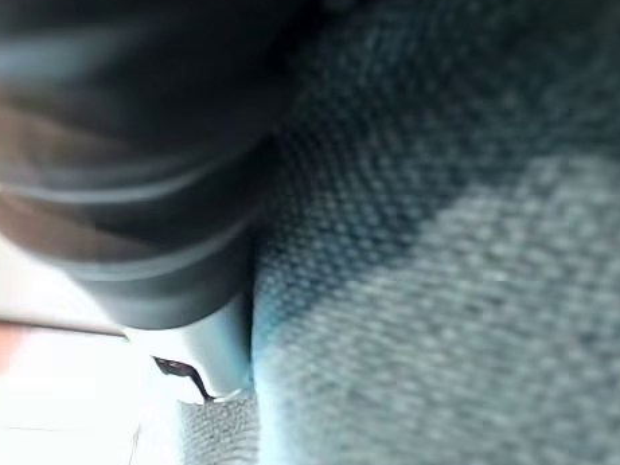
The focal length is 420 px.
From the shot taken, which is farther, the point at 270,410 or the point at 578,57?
the point at 270,410

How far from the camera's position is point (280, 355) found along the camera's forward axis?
0.249 feet

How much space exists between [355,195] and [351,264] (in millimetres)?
11

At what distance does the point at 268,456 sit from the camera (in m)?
0.078

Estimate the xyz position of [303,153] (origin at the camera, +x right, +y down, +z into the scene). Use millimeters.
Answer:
(-1, -13, 73)

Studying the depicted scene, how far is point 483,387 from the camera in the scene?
5.7 cm

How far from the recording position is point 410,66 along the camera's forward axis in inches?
2.56

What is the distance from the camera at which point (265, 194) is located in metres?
0.072

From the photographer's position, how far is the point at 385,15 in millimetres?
67

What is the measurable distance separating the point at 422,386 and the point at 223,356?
0.044m

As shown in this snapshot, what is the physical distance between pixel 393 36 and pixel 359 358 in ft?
0.159

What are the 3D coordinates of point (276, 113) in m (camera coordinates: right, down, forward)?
(-0.005, -0.018, 0.067)

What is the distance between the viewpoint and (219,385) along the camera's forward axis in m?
0.092

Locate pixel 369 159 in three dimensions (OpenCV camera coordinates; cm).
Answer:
(0.9, -1.1, 6.8)

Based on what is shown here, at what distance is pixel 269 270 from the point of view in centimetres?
7.7

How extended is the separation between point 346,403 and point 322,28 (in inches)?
2.34

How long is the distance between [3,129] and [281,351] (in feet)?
0.173

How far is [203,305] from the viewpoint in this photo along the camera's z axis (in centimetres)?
7.7
